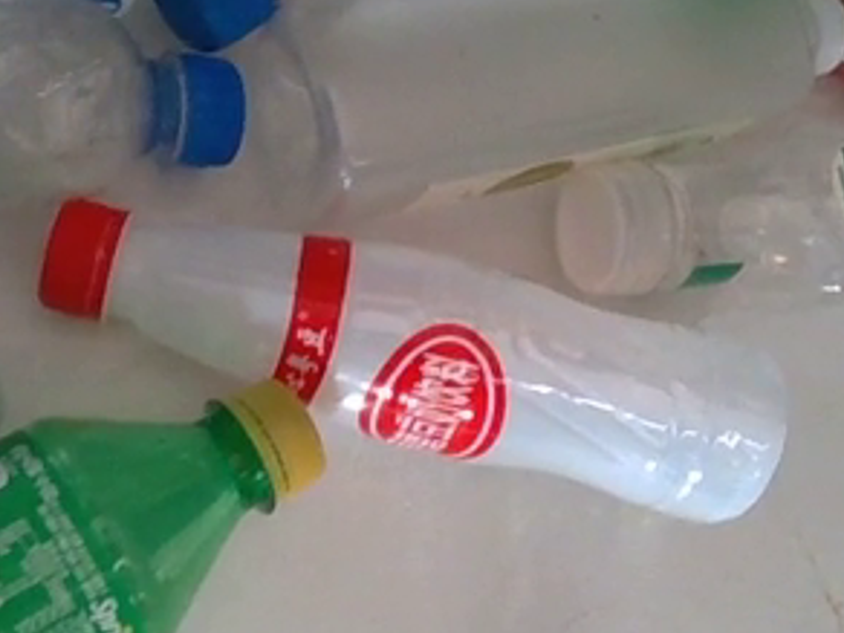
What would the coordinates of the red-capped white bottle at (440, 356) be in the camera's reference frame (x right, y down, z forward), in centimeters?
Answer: 0.2, -0.1, 29.0
